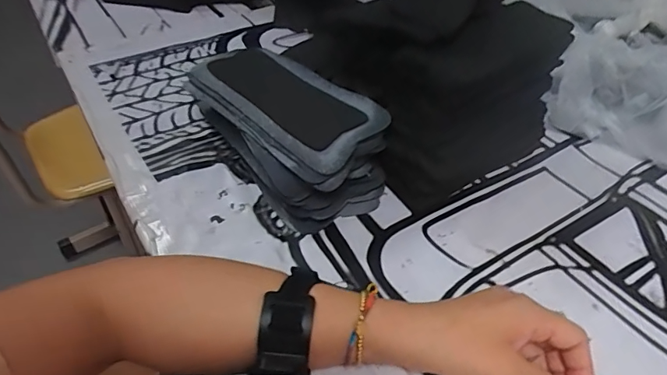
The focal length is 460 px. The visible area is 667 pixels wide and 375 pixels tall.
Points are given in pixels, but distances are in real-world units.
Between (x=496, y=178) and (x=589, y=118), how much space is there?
15.0cm

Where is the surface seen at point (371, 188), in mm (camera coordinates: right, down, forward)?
(39, 1, 475)

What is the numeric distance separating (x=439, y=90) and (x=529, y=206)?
168 mm

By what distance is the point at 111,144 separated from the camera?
54.7 cm

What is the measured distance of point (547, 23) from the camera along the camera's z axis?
0.434 meters

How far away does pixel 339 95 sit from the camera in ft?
1.589

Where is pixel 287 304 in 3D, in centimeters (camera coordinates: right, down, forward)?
(-3.2, 8.1, 31.8)

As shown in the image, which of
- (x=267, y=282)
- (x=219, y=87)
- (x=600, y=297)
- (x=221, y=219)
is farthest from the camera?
(x=219, y=87)

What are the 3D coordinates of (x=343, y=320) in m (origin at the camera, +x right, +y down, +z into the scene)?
(0.007, 0.092, 0.319)

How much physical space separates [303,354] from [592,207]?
0.351 meters

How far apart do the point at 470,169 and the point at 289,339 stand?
0.275m

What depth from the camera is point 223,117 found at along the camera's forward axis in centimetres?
48.8

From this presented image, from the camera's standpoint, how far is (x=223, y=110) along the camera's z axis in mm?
486

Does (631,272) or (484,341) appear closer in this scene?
(484,341)

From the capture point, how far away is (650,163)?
0.538 m

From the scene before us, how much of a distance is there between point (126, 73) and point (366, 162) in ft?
1.407

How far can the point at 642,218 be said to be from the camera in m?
0.471

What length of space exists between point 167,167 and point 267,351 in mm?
281

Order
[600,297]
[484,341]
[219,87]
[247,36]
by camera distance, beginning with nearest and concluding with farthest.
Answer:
[484,341] → [600,297] → [219,87] → [247,36]

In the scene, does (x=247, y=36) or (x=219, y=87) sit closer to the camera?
(x=219, y=87)

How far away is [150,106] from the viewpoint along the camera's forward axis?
0.621m

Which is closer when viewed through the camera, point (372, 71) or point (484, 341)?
point (484, 341)

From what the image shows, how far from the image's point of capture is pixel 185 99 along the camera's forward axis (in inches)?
24.36
